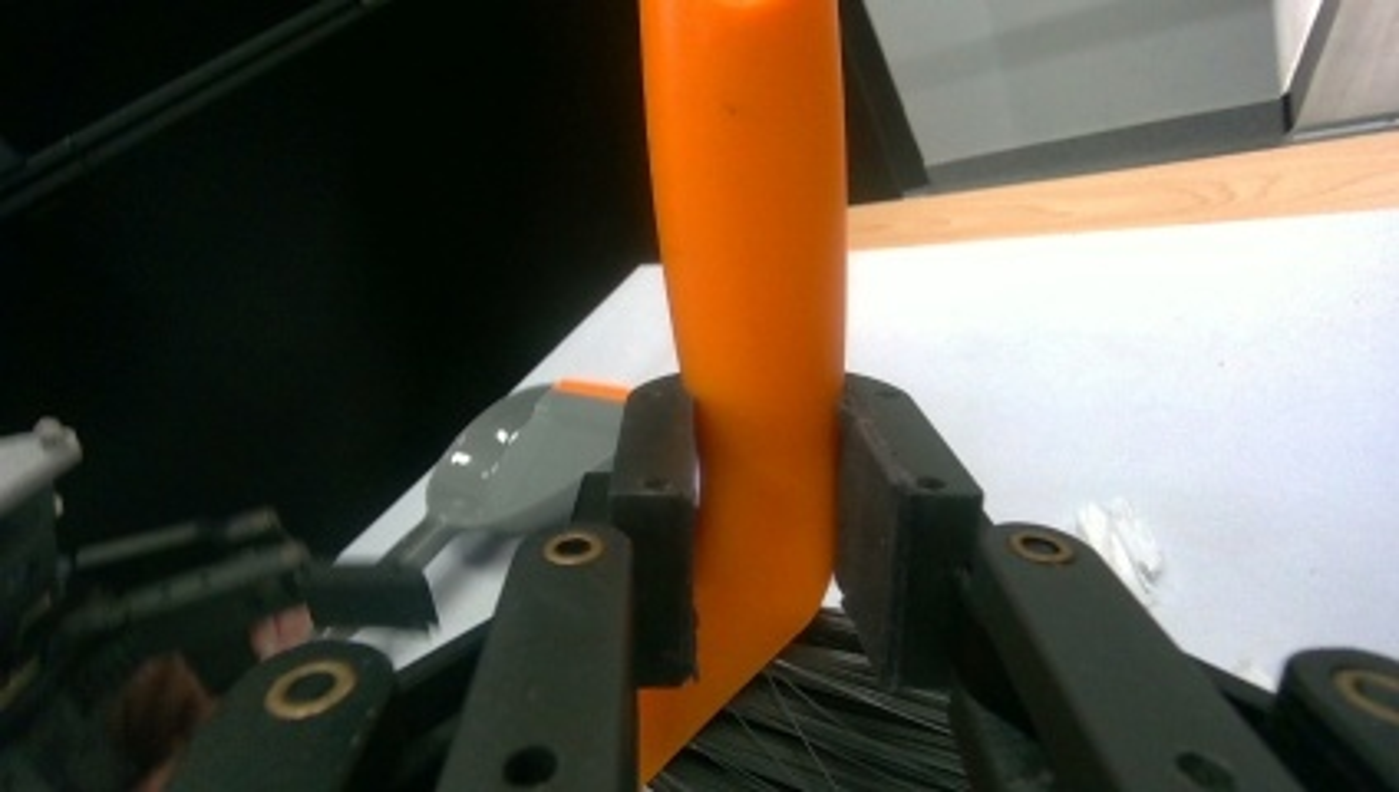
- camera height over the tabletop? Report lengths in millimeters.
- 225 mm
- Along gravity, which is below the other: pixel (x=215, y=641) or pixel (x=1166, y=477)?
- pixel (x=1166, y=477)
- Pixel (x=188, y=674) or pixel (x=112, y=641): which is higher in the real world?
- pixel (x=112, y=641)
